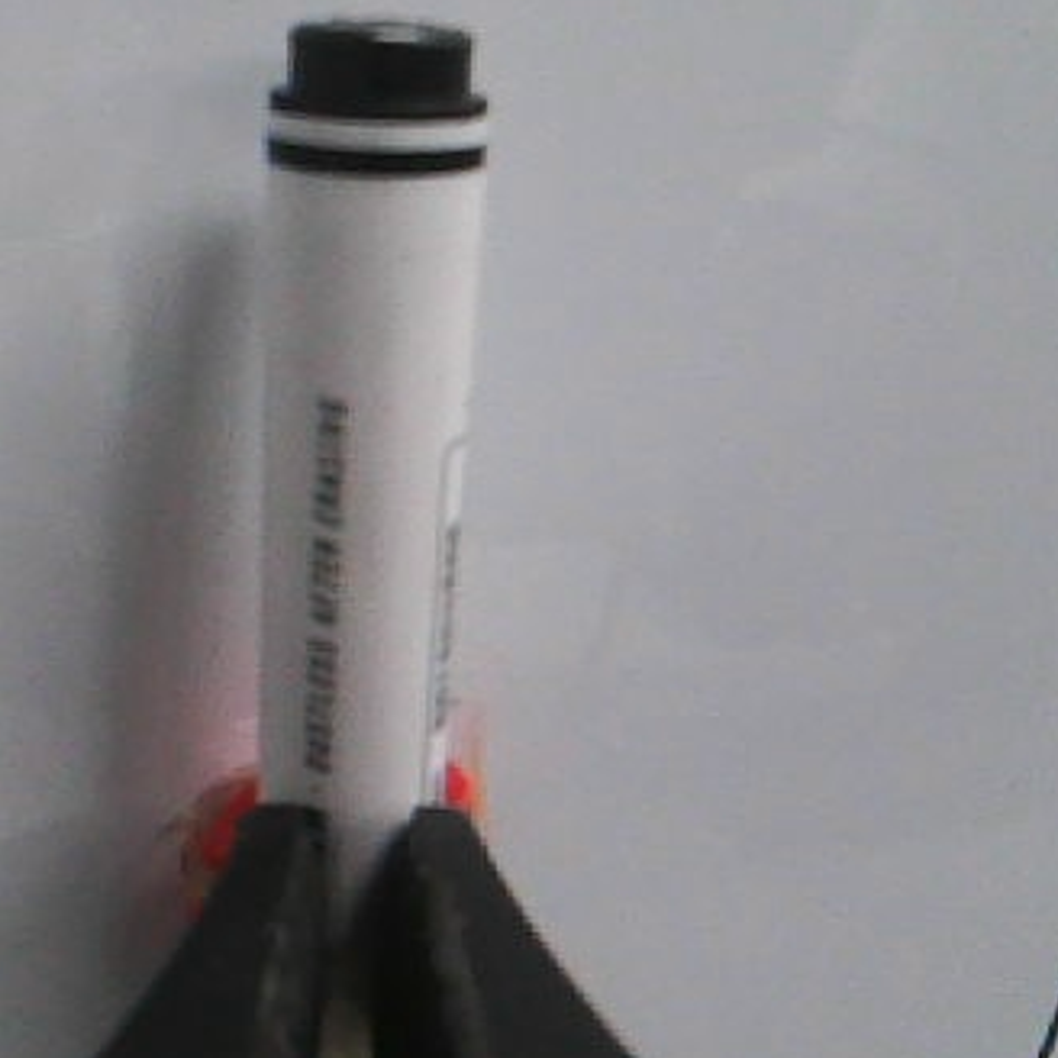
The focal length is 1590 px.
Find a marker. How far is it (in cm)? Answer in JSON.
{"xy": [375, 140], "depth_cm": 9.9}
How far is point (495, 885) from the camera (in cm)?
9.7
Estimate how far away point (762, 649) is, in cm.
17.6
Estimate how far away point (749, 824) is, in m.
0.19
